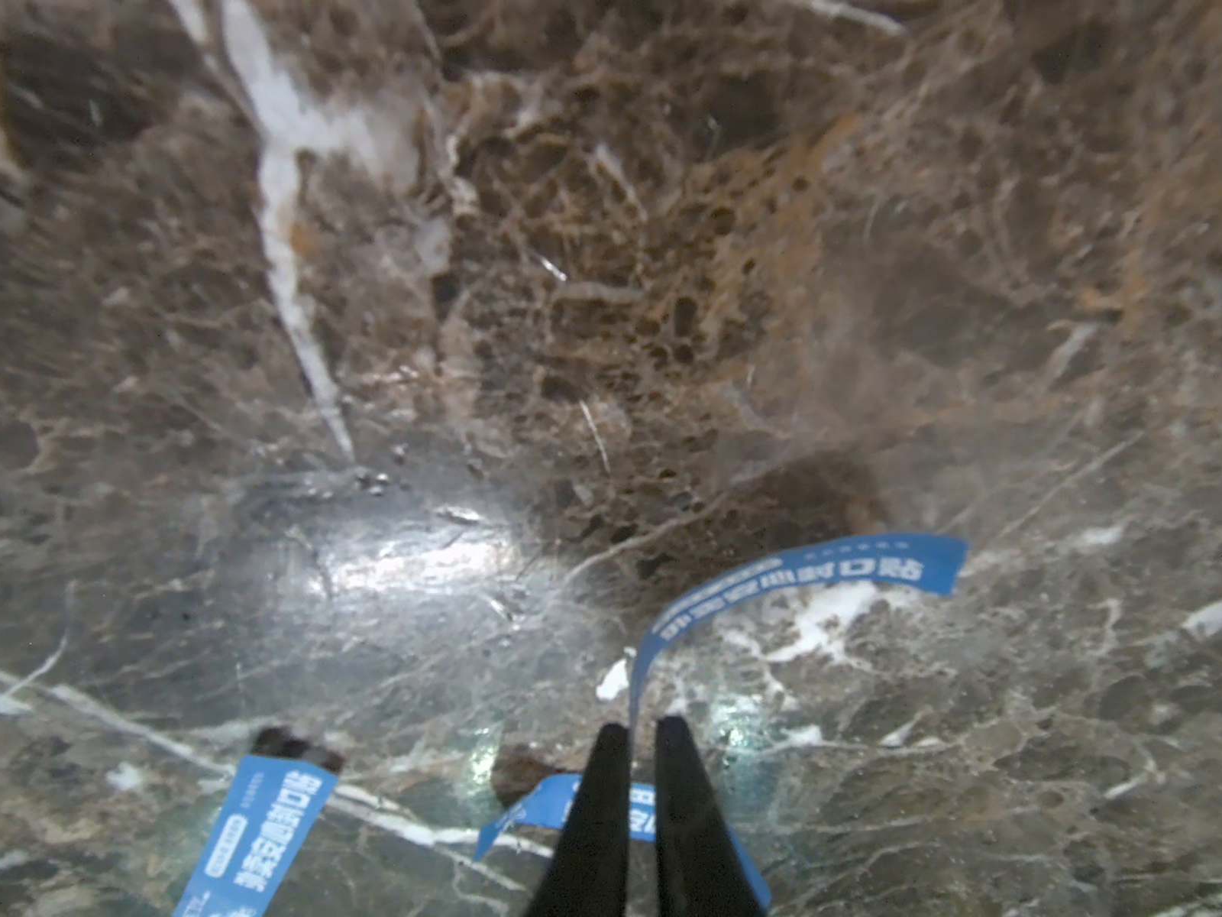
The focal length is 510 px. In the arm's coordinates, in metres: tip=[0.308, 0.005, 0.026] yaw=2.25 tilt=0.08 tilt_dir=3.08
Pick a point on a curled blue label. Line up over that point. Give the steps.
Curled blue label: pixel (807, 571)
Where the gripper would land: (640, 676)
Error right in the picture: about 0.034 m
Error up in the picture: about 0.024 m
Picture right, in the arm's axes = (cos(yaw), sin(yaw)) = (cos(2.25), sin(2.25)) = (-0.628, 0.778)
Picture up, in the arm's axes = (-sin(yaw), cos(yaw)) = (-0.778, -0.628)
Move = error right * picture right + error up * picture up = 0.034 * (-0.628, 0.778) + 0.024 * (-0.778, -0.628) = (-0.040, 0.011) m
Goal = tip + move = (0.308, 0.005) + (-0.040, 0.011) = (0.268, 0.016) m
Distance to move = sqrt((-0.040)^2 + 0.011^2) = 0.041 m
Lined up to begin with (within 0.02 m)? 0.041 >= 0.02, so no
